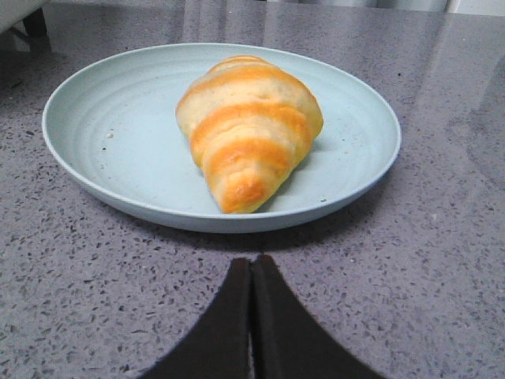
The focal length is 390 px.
The width of the bread is 7 centimeters.
As the crow flies, the bread seen at column 248, row 130 to the pale green plate seen at column 119, row 169 is 8 centimeters.
